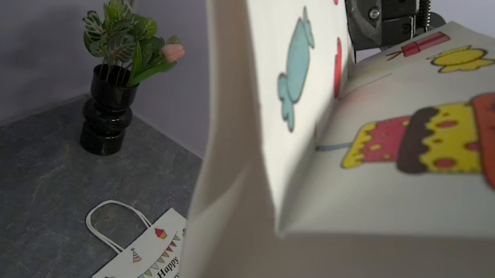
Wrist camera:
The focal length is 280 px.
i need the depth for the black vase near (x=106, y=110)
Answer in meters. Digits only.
0.608
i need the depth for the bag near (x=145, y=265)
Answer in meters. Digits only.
0.506
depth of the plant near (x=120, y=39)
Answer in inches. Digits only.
22.5
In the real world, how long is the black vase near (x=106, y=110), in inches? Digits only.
7.6
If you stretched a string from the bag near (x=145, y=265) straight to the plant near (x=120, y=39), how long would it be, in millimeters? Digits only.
418
